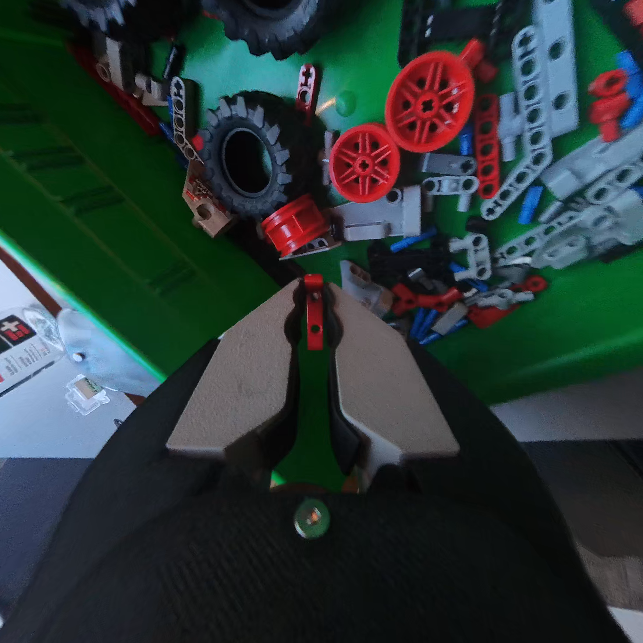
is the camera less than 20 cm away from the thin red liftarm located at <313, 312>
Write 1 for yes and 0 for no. 1
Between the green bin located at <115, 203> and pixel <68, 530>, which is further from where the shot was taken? green bin located at <115, 203>
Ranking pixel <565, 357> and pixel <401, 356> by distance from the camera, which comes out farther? pixel <565, 357>
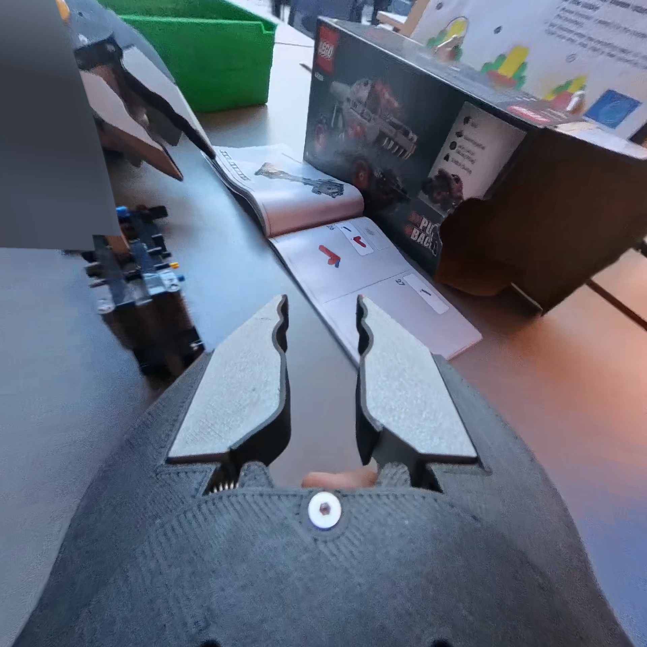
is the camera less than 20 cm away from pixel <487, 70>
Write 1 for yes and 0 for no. 0
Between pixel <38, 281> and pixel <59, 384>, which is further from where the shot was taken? pixel <38, 281>
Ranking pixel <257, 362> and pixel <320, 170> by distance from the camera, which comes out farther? pixel <320, 170>
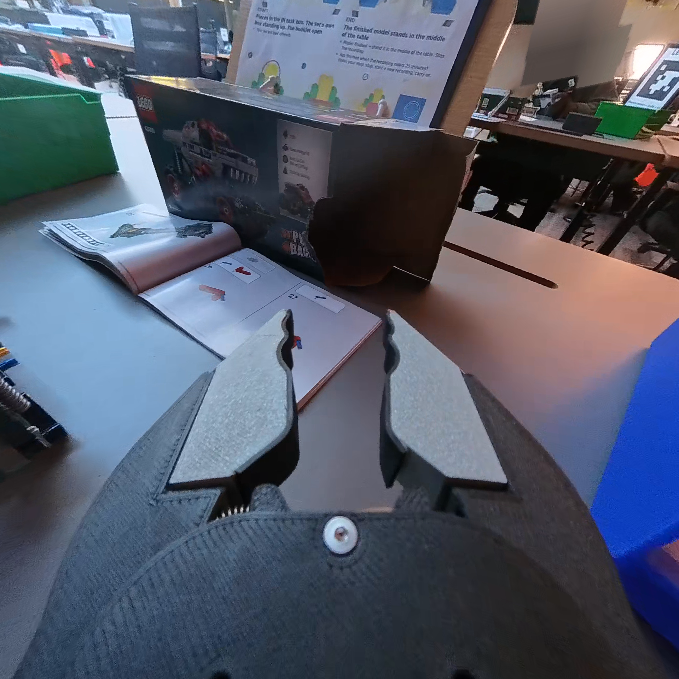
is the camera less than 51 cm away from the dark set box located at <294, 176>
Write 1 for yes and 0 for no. 1
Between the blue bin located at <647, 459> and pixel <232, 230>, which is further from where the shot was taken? pixel <232, 230>
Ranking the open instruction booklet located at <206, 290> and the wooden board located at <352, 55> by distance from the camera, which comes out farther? wooden board
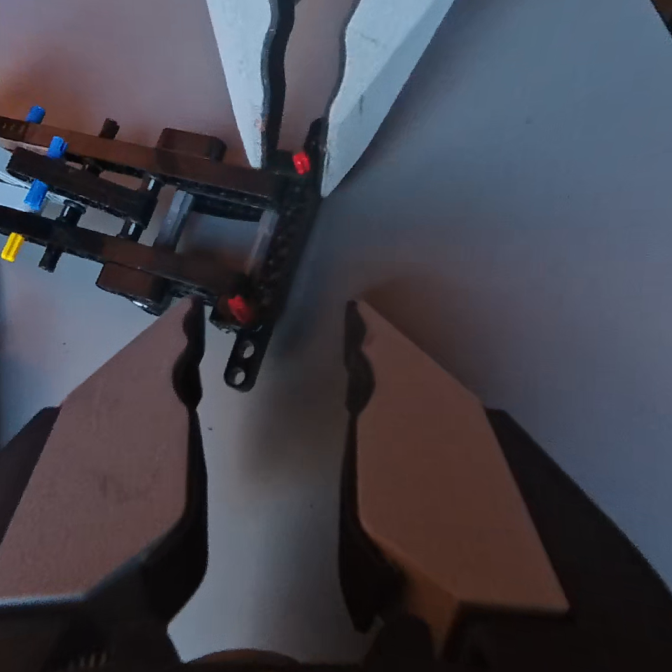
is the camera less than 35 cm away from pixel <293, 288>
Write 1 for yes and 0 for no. 1
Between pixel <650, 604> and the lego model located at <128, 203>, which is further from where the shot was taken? lego model located at <128, 203>
